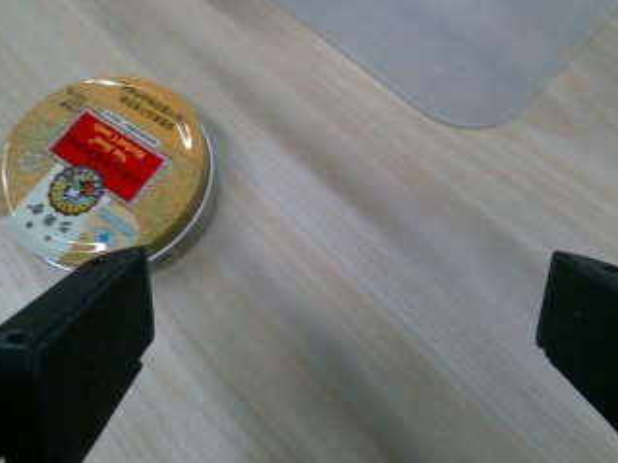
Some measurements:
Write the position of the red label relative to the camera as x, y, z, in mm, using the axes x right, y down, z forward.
-69, -28, 139
